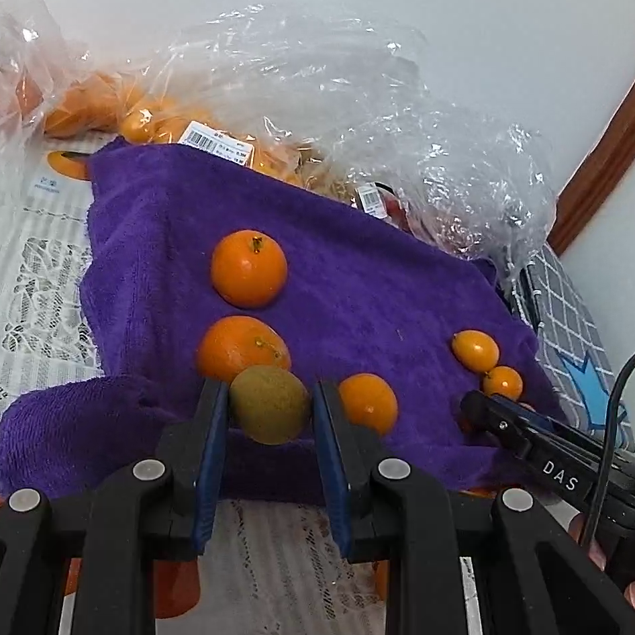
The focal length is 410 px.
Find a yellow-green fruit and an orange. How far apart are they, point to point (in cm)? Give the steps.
Yellow-green fruit: at (270, 400), depth: about 11.4 cm
Orange: at (248, 270), depth: about 21.0 cm
Offset in the image plane: about 4.2 cm
Depth offset = 21.0 - 11.4 = 9.6 cm
Straight-line distance = sqrt(offset in the image plane^2 + depth offset^2) = sqrt(4.2^2 + 9.6^2) = 10.5 cm
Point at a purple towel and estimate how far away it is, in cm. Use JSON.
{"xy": [367, 300], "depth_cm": 29.8}
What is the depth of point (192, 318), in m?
0.203
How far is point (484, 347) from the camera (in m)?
0.286
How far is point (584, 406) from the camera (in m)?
0.331
